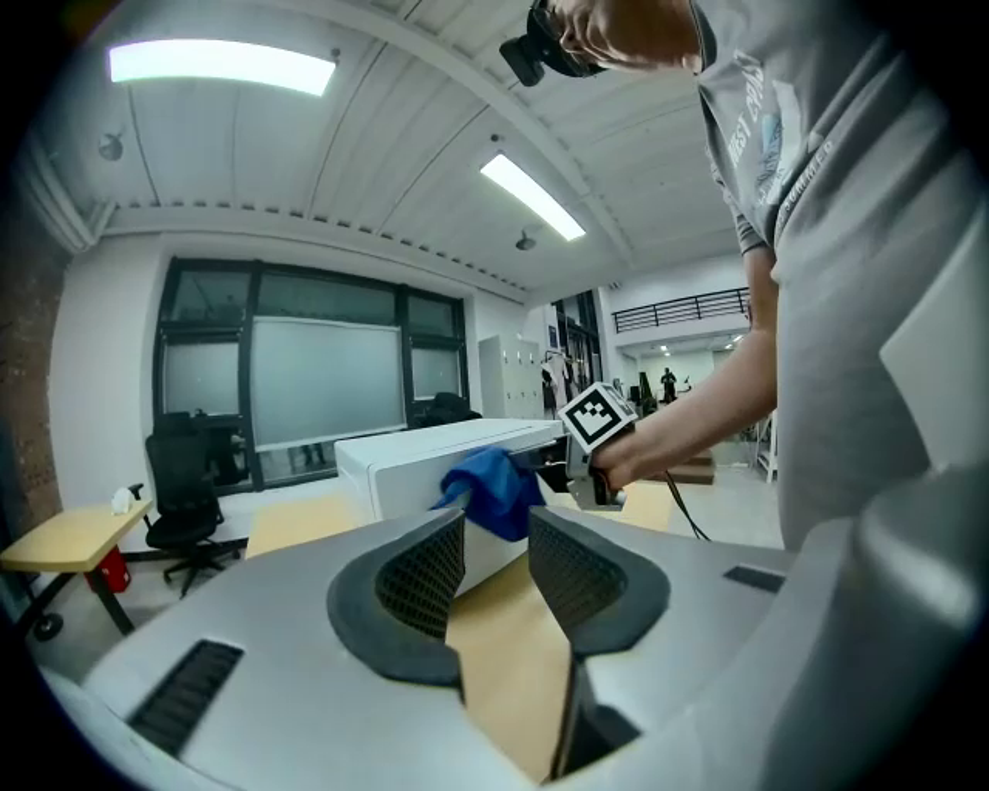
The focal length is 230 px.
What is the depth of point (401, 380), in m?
2.81
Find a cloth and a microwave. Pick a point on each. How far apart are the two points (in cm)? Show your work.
Cloth: pixel (492, 488), depth ~ 29.2 cm
Microwave: pixel (405, 464), depth ~ 28.1 cm
Gap across the image ~ 11.6 cm
Depth gap = 29.2 - 28.1 = 1.1 cm
Distance = sqrt(gap across the image**2 + depth gap**2) = sqrt(11.6**2 + 1.1**2) = 11.7 cm
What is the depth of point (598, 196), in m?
1.76
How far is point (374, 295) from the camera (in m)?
2.62
